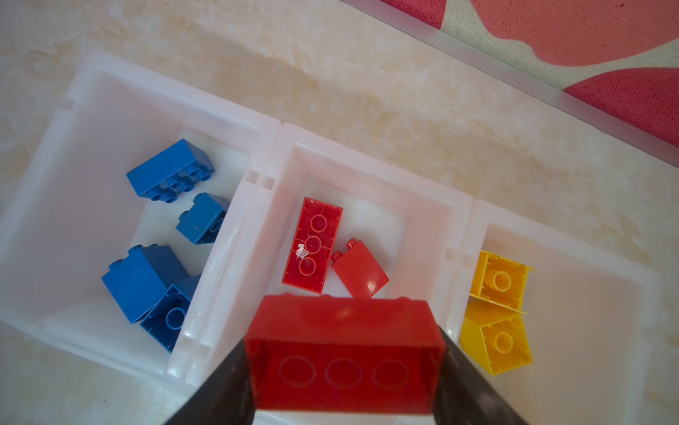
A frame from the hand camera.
Question: How far is the oblong red plastic lego brick at column 343, row 345 from me, looking through this camera?
Answer: Roughly 7.5 centimeters

Question: Which one is deeper in the image, point column 291, row 224 or point column 487, row 390?
Answer: Point column 291, row 224

Question: Could you estimate how far point column 608, row 34 is from the camera?
Answer: Roughly 20.7 centimeters

Question: Camera distance of point column 442, row 258?
Answer: Roughly 13.7 centimeters

Question: Does point column 601, row 381 sit beyond the 6 centimeters mark from the camera? Answer yes or no.
Answer: Yes

Question: Point column 170, row 16 is how far from the camera?
Answer: Roughly 22.8 centimeters

Question: From this vantage point, how far off is point column 625, row 389?
Answer: Roughly 13.6 centimeters

Question: What is the distance between point column 625, row 389 and the oblong red plastic lego brick at column 343, row 345, measured point to point?
Answer: Roughly 18.1 centimeters

